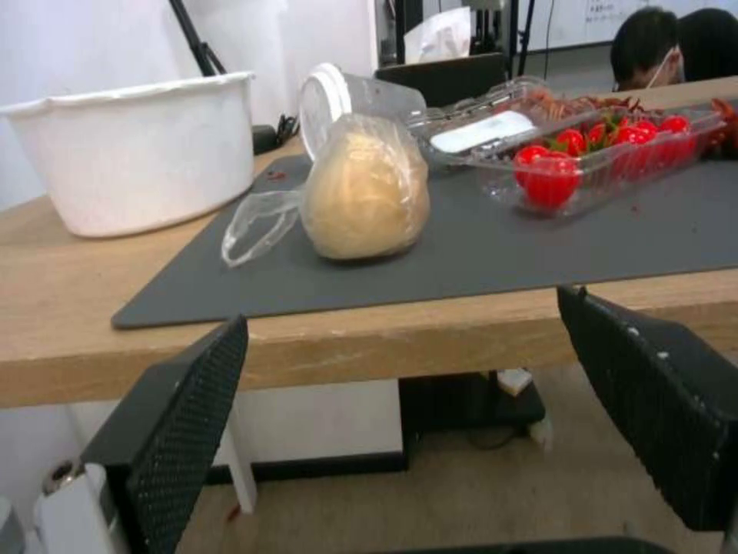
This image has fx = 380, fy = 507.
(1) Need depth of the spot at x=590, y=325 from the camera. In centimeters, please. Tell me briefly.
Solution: 10.1 cm from the camera.
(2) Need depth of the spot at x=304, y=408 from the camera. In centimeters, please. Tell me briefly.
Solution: 105.2 cm from the camera.
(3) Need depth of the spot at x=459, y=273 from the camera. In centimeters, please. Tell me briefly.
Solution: 21.0 cm from the camera.
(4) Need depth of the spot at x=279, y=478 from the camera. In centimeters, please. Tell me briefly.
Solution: 111.1 cm from the camera.
